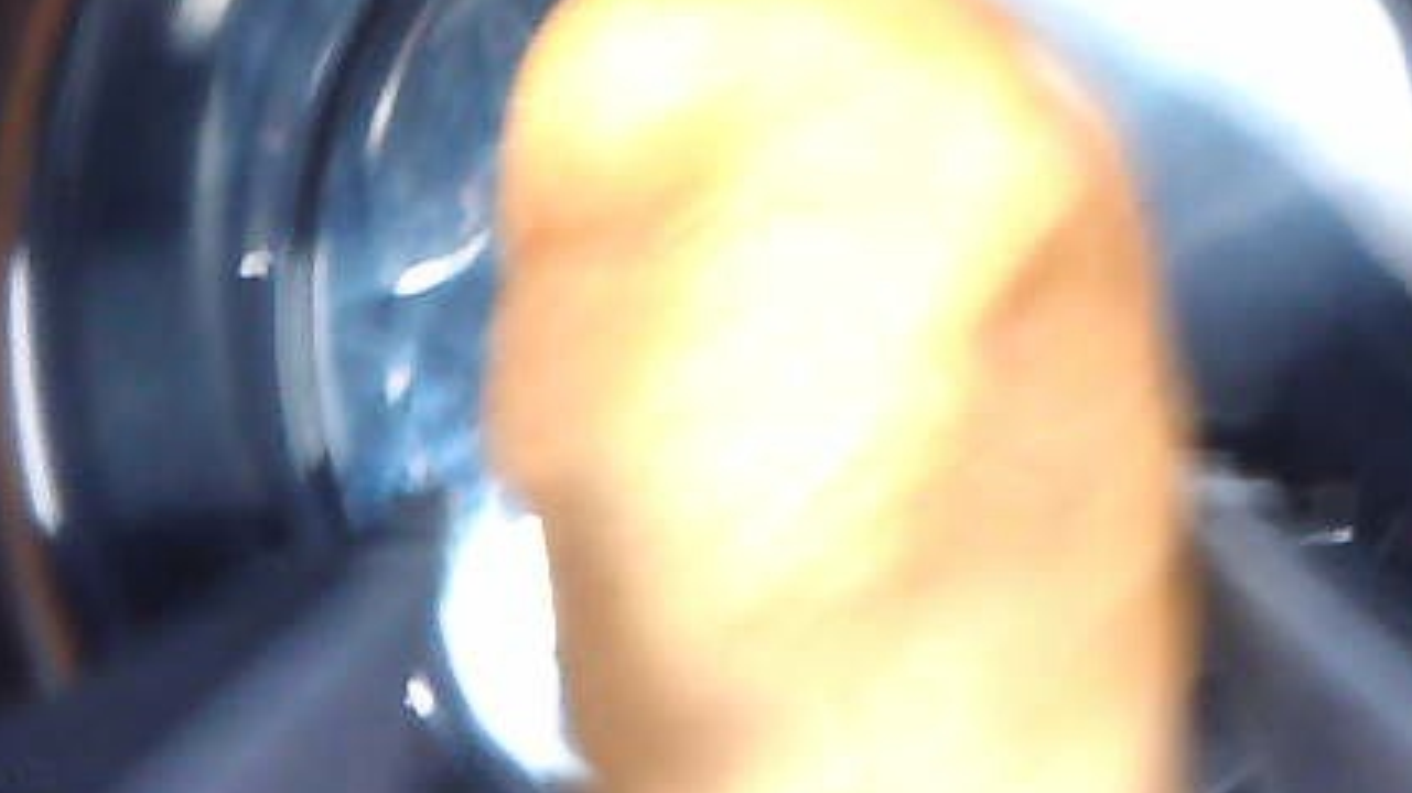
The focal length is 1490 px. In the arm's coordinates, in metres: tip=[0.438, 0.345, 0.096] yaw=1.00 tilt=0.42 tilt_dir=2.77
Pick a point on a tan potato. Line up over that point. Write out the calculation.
Tan potato: pixel (834, 411)
Spot straight below the gripper: (848, 511)
Error right in the picture ≈ 0.002 m
Error up in the picture ≈ 0.012 m
Picture right, in the arm's axes = (cos(yaw), sin(yaw)) = (cos(1.00), sin(1.00)) = (0.540, 0.841)
Picture up, in the arm's axes = (-sin(yaw), cos(yaw)) = (-0.841, 0.540)
Move = error right × picture right + error up × picture up = 0.002 × (0.540, 0.841) + 0.012 × (-0.841, 0.540) = (-0.009, 0.008) m
New position = tip + move = (0.438, 0.345) + (-0.009, 0.008) = (0.429, 0.353) m
Distance to move = √((-0.009)² + 0.008²) = 0.012 m
Lined up before the move (within 0.02 m)? 0.012 < 0.02, so yes
